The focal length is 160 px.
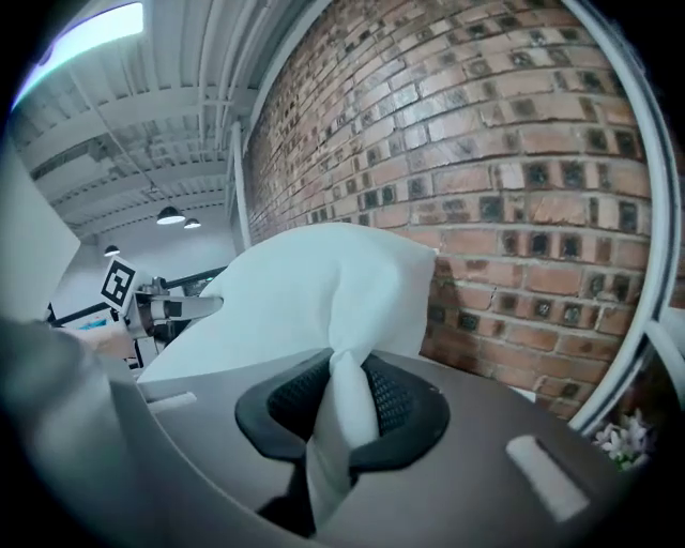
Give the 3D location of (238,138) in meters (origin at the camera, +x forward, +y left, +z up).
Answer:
(1.228, 1.113, 1.373)

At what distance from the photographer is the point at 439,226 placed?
320 millimetres

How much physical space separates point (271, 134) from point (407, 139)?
1.105 meters

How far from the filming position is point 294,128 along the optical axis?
2.152ft

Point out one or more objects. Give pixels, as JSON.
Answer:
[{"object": "cushion", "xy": [310, 295]}]

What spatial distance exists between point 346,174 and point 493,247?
462mm

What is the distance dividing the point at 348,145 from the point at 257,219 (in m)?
1.495

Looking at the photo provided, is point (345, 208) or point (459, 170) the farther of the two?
point (345, 208)

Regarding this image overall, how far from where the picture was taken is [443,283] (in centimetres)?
34.1

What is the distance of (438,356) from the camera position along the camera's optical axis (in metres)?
0.383

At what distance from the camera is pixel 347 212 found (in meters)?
0.530

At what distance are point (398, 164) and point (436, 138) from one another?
0.108m

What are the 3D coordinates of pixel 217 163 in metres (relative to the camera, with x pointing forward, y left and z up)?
(2.383, 2.531, 2.131)

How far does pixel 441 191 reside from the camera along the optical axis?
29.5cm

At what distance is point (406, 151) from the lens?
32.3cm

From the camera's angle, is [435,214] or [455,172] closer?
[455,172]

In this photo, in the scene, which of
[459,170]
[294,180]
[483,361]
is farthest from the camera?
[294,180]

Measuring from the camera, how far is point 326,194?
0.591 meters
